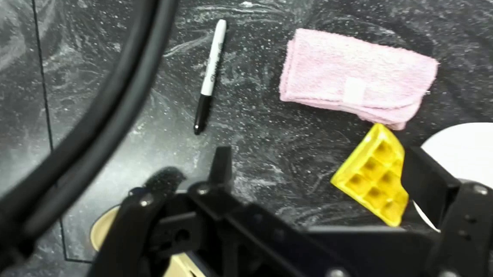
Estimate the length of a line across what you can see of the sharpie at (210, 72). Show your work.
Physical span ≈ 13.6 cm
Opposite edges: (197, 134), (222, 19)
Apparent span = √((222 − 197)² + (134 − 19)²) = 118 px
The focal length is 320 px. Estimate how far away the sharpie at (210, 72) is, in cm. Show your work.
Distance = focal length × physical span ÷ apparent span = 320 × 13.6 ÷ 118 = 36.9 cm
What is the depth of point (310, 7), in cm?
33.9
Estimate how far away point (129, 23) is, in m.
0.378
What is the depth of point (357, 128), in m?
0.354
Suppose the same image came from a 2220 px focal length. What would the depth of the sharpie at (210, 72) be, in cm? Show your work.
Distance = focal length × physical span ÷ apparent span = 2220 × 13.6 ÷ 118 = 255.9 cm
